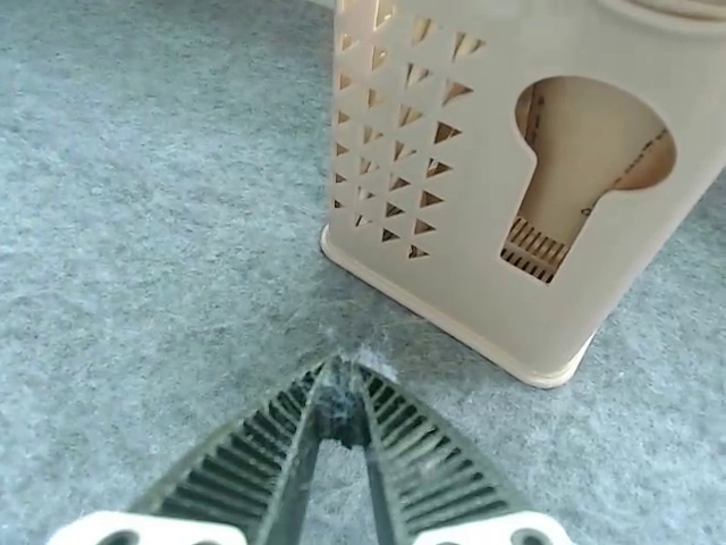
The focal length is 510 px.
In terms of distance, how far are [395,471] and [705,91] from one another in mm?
120

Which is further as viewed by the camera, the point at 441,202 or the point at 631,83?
the point at 441,202

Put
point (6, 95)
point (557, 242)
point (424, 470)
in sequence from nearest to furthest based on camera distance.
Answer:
point (424, 470) < point (557, 242) < point (6, 95)

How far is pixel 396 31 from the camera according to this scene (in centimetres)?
17.2

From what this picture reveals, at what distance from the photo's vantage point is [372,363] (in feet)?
0.75

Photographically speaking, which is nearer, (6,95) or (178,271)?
(178,271)

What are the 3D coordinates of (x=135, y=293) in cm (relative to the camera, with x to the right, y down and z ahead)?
(-11.2, 0.9, 23.7)

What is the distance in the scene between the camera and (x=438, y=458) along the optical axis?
9.3cm

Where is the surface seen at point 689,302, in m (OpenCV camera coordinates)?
(0.172, 0.016, 0.282)

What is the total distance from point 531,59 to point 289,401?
117mm

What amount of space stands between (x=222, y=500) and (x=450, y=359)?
0.17 meters

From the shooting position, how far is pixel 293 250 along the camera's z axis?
0.885 ft

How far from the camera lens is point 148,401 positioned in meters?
0.20

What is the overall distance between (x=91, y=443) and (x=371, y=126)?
0.16 m

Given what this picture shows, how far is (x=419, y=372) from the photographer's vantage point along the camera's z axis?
0.23 m

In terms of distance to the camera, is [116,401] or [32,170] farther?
[32,170]

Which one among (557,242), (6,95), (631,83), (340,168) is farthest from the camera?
(6,95)

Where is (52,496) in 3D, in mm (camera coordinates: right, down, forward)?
(-112, 77, 176)

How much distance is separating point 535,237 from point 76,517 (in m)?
0.19

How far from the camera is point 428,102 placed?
7.11 inches

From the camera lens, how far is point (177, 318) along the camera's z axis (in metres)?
0.23

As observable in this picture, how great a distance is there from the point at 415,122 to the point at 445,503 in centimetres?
14.2

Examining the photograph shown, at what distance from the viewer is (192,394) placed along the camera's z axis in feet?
0.68
